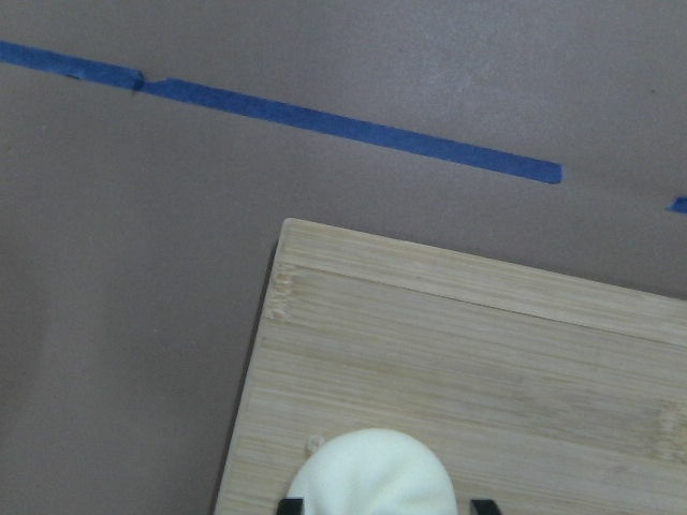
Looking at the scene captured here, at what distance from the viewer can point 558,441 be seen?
7.64 inches

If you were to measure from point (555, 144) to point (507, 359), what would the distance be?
10.4 centimetres

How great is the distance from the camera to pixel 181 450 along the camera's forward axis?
0.660 feet

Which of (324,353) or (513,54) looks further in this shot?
(513,54)

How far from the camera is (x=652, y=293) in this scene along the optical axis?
222 mm

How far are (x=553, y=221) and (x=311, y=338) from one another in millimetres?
121

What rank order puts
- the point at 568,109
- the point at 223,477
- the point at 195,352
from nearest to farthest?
the point at 223,477 < the point at 195,352 < the point at 568,109

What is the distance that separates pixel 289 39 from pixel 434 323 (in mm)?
145

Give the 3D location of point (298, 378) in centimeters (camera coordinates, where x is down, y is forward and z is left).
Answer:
(4.7, 19.2, 1.8)

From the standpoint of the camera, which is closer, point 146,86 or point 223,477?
point 223,477

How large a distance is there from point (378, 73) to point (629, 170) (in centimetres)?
12.5

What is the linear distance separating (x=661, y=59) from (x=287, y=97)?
0.599ft

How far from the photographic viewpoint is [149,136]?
8.64 inches

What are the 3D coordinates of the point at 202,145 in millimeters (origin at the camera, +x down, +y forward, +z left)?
(-49, 220, 63)

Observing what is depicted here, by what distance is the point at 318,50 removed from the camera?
0.230 meters

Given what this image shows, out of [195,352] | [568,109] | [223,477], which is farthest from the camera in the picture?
[568,109]

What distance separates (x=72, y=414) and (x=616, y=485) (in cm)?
21.8

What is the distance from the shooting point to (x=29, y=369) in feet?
0.664

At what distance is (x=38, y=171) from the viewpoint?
0.214 metres

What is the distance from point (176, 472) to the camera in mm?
200

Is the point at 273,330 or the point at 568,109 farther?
the point at 568,109

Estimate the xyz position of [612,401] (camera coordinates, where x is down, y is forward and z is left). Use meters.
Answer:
(0.058, 0.198, -0.107)

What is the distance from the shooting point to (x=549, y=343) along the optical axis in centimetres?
20.0
